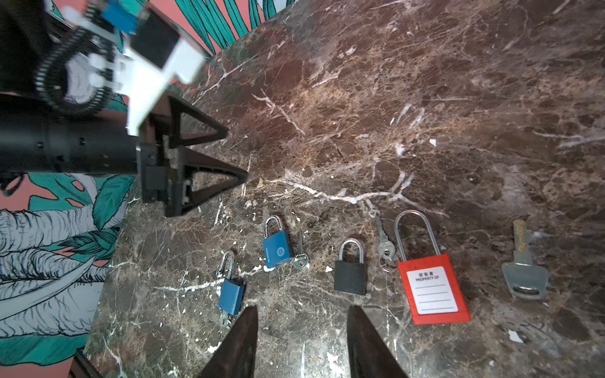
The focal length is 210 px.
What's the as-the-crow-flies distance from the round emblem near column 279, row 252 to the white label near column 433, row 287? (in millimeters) 161 mm.
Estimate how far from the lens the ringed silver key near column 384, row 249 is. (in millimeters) 209 mm.
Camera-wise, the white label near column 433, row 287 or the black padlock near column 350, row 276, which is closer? The white label.
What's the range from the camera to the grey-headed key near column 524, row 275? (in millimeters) 154 mm.
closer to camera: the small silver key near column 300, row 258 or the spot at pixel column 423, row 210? The spot at pixel column 423, row 210.
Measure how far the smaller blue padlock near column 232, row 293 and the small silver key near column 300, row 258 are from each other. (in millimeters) 110 mm.
